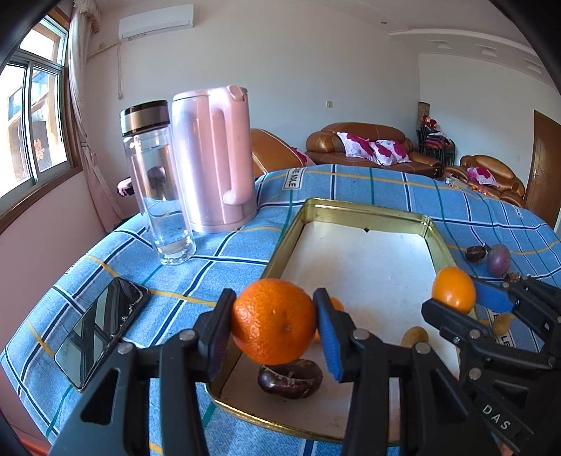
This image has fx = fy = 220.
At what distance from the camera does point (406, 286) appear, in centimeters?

roughly 20.9 centimeters

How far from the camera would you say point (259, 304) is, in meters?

roughly 0.096 meters

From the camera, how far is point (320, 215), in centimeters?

roughly 32.2 centimeters

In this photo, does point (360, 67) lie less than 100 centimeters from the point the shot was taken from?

nope

